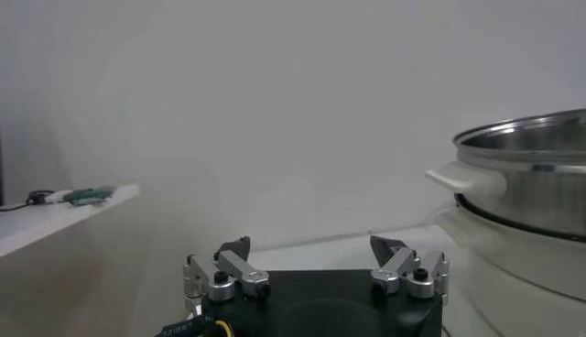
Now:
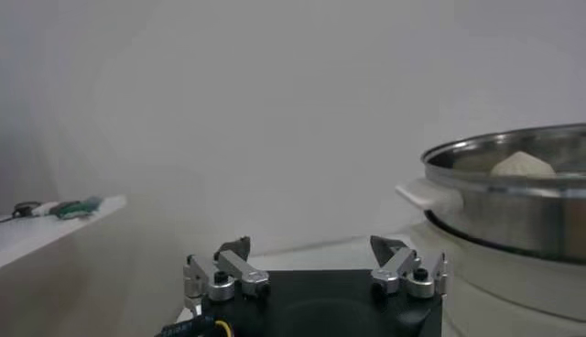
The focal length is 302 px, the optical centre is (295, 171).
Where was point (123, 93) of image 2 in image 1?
[135, 80]
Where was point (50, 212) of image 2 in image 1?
[64, 200]
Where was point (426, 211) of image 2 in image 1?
[457, 197]
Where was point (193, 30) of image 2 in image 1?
[207, 14]
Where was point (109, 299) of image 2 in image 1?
[122, 291]
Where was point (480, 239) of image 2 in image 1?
[525, 225]
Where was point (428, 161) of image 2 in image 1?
[462, 143]
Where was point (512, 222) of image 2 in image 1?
[566, 204]
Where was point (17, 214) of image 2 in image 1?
[31, 202]
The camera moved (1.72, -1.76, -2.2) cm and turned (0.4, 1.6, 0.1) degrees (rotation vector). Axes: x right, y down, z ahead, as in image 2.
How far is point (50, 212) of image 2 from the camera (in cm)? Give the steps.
Same point in image 1: (64, 200)
Lens distortion: small
With the camera's turn undone = (64, 200) rotated by (-0.4, -1.6, -0.1) degrees = (50, 203)
Parallax in y = 203 - 212 = -9 px, too small to triangulate
Depth by eye: about 50.3 cm
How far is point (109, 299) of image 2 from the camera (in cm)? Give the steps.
Same point in image 1: (122, 291)
Lens distortion: small
With the camera's turn undone = (122, 291) rotated by (-0.4, -1.6, -0.1) degrees = (110, 296)
Parallax in y = 296 - 299 = -3 px, too small to triangulate
Depth by eye: about 73.4 cm
